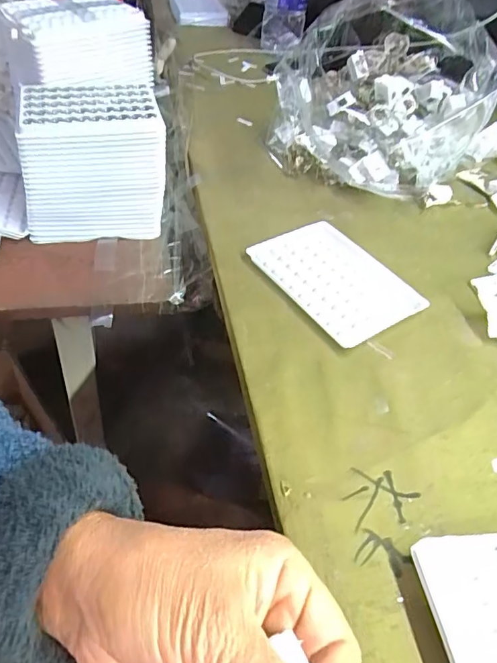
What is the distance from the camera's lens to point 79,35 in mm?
463

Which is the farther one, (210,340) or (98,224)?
(210,340)

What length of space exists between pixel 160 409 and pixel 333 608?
2.620ft

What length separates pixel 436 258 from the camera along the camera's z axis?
473mm

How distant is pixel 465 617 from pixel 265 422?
145 millimetres

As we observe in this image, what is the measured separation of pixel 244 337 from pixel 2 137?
399mm

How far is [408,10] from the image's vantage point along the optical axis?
530mm

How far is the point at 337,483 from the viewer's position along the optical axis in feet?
1.022

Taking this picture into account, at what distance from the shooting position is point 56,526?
196 millimetres

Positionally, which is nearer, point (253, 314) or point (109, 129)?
point (253, 314)

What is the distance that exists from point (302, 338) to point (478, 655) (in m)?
0.209

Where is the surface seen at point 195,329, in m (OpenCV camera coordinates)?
(-0.121, -0.005, 1.132)

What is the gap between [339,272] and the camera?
0.440m

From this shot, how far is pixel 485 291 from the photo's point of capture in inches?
16.78

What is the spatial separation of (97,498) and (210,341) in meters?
0.949

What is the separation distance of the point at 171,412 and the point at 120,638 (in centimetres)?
80.0

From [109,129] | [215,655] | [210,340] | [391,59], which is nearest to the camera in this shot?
[215,655]

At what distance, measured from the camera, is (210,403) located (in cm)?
96.2

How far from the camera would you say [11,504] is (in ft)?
0.671

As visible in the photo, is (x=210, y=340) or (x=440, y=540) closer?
(x=440, y=540)

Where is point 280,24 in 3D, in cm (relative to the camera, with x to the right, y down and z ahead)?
(4.7, -46.2, 73.9)

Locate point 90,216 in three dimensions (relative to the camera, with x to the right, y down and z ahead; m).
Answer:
(-0.155, -0.113, 0.483)

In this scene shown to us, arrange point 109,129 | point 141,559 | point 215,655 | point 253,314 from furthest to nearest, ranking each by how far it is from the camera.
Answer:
point 109,129, point 253,314, point 141,559, point 215,655
